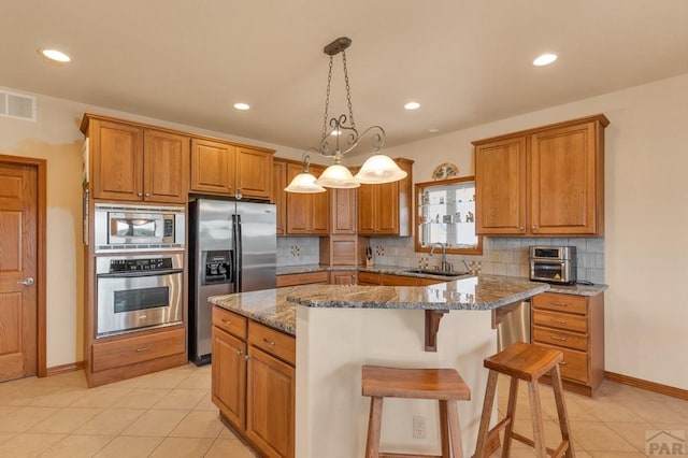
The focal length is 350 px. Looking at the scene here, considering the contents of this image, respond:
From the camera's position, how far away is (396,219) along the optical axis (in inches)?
187

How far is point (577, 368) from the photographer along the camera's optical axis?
2.90 metres

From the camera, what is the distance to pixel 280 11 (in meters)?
2.03

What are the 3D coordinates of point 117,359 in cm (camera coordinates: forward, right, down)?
(315, -205, 118)

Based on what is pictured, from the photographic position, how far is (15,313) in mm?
3240

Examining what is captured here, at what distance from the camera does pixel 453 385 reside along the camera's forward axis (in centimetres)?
145

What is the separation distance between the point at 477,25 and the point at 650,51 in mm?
1390

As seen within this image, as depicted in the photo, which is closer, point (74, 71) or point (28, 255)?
point (74, 71)

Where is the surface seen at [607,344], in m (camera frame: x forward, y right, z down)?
(3.23, 2.45, 1.07)

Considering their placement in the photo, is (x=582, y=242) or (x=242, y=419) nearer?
(x=242, y=419)

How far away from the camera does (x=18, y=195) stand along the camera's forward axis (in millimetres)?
3240

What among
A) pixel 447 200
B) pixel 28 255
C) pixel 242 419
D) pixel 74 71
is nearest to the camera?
pixel 242 419

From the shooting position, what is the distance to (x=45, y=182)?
3.29 m

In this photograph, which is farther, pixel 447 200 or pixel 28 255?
pixel 447 200

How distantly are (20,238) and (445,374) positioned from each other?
154 inches

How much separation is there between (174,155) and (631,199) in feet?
14.2

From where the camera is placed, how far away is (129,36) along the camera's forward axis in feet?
7.44

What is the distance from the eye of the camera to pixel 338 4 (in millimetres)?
1971

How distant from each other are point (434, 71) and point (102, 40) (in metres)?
2.38

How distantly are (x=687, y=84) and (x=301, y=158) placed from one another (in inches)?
171

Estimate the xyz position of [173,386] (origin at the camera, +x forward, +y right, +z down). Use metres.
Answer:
(3.08, -1.51, 1.40)

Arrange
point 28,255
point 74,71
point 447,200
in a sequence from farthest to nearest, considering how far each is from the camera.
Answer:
point 447,200 > point 28,255 > point 74,71

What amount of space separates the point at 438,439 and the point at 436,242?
3.13 m
